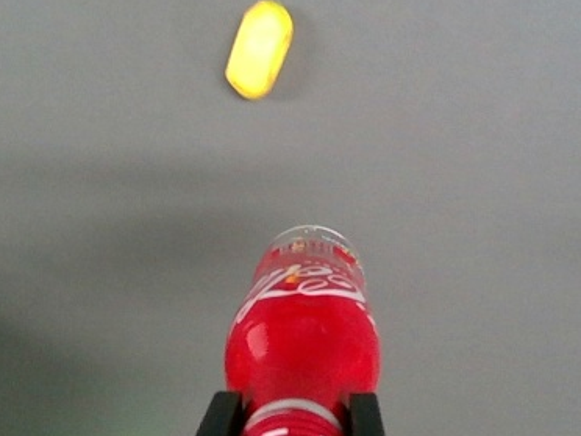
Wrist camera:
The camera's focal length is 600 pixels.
Q1. Need depth of the red coke bottle near 300,335 from the camera.
A1. ~16.8 centimetres

Q2. Pixel 239,341 and pixel 431,332: which is further from the camera?
A2. pixel 431,332

Q3. Depth of pixel 199,280 from the viewer?
A3. ~63.0 centimetres

Q4. How far is pixel 341,49 from where the picture was taken?
A4. ~54.2 centimetres

Q5. Kindly provide the distance between the red coke bottle near 300,335 and pixel 331,92.
A5. ~41.7 centimetres

Q6. how far away is pixel 567,310 from the camera in this shot
A6. ~63.3 centimetres

